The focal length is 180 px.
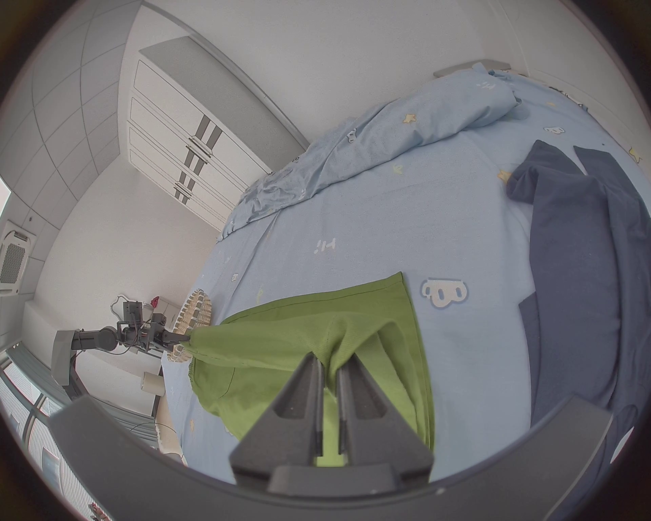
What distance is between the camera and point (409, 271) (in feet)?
0.69

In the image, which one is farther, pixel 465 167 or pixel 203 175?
pixel 203 175

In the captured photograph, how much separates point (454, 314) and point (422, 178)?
245 mm

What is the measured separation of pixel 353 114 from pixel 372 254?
1.39 m

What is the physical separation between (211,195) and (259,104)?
101.6cm

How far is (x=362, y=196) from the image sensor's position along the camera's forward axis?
0.36 metres

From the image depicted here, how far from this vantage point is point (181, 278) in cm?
263.0

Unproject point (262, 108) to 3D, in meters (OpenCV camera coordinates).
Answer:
(-0.512, -1.267, 1.123)

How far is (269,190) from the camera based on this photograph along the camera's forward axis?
27.40 inches

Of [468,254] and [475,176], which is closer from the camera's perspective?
[468,254]

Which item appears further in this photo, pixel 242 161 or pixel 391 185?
pixel 242 161

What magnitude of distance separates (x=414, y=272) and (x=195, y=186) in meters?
2.12

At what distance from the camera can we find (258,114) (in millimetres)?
1095

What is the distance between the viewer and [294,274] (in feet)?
1.19

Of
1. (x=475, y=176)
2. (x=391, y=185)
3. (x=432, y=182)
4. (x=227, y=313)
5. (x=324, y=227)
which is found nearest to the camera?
(x=475, y=176)

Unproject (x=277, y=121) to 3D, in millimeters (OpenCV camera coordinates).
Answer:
(-408, -1200, 1234)

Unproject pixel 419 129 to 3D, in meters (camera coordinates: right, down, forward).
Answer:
(0.210, -0.292, 0.304)

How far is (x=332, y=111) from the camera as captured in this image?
3.629 feet

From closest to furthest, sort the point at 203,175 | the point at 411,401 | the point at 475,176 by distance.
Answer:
1. the point at 411,401
2. the point at 475,176
3. the point at 203,175

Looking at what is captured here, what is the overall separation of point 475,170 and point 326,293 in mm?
320

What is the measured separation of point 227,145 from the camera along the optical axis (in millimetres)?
1028

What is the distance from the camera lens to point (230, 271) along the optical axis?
642 mm

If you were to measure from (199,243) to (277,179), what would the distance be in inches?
116.24
